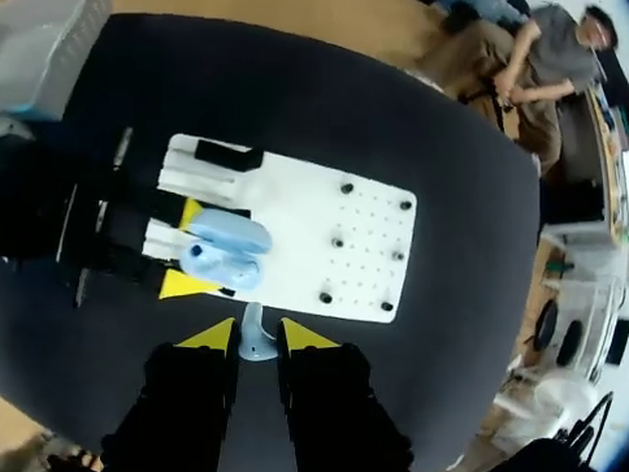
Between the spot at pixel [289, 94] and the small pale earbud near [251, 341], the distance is 28.5 centimeters.
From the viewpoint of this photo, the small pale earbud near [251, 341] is 9.9 centimeters away.
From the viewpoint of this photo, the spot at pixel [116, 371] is 23.5 centimeters away.
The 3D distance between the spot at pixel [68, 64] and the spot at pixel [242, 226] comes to 32.8 centimeters.
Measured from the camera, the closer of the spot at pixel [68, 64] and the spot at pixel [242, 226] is the spot at pixel [242, 226].
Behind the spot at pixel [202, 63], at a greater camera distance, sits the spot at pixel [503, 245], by 12.4 centimeters.
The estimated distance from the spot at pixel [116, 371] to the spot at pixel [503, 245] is 59.1 centimeters.
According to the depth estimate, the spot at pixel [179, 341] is 25.9 centimeters from the camera.
